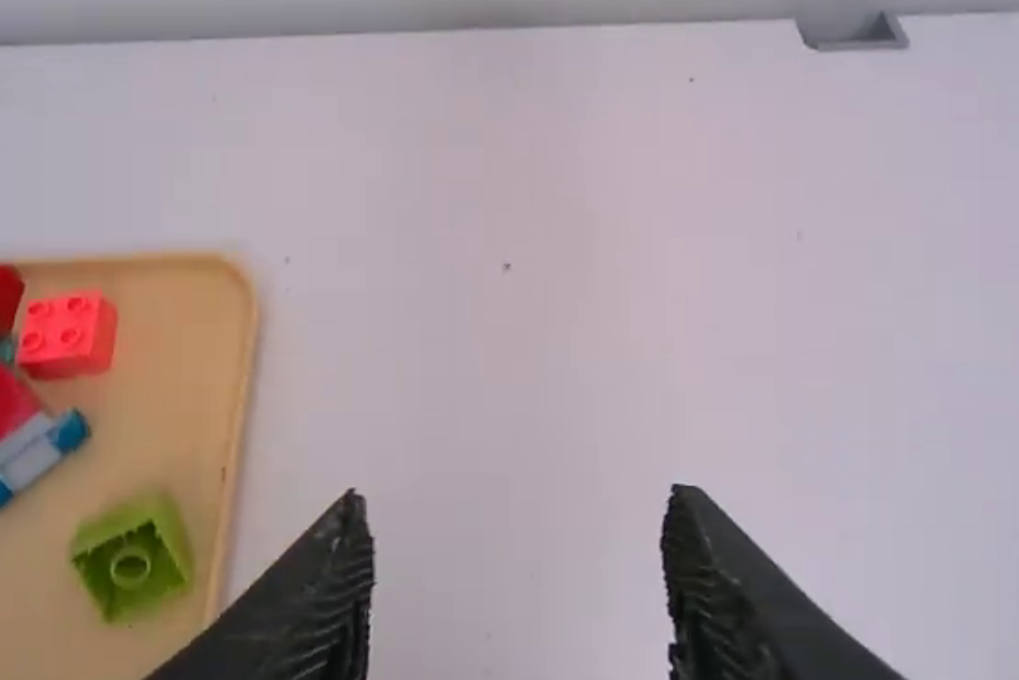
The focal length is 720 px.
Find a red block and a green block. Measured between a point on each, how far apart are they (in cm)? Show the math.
Red block: pixel (70, 330), depth: about 31.5 cm
Green block: pixel (131, 554), depth: about 25.9 cm
Gap across the image: about 9.5 cm
Depth gap = 31.5 - 25.9 = 5.6 cm
Distance = sqrt(gap across the image^2 + depth gap^2) = sqrt(9.5^2 + 5.6^2) = 11.0 cm
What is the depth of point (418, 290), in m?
0.348
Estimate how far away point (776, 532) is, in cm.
28.7
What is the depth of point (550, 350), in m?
0.331
